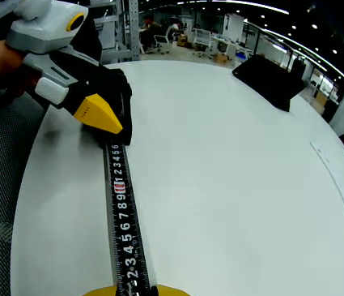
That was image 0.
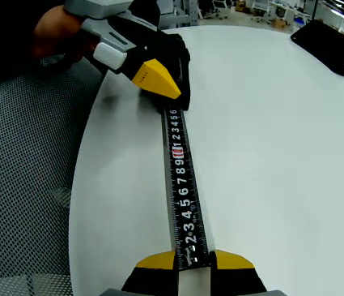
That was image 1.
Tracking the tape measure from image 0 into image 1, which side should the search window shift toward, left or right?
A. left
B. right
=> B
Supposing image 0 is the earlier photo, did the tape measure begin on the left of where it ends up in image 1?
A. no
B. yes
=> B
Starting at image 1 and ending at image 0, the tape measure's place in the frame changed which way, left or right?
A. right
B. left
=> B
